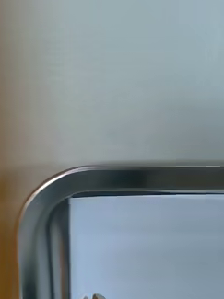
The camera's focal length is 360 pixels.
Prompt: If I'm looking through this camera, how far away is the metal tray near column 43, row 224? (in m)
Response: around 0.177 meters

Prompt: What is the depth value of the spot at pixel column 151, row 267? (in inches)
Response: around 8.3 inches

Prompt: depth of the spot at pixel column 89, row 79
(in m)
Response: around 0.193 meters

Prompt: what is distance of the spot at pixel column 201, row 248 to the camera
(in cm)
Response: around 21.3 centimeters

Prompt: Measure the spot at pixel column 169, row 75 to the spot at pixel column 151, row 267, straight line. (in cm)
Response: around 11.0 centimeters

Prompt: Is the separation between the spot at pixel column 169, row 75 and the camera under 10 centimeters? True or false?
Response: false

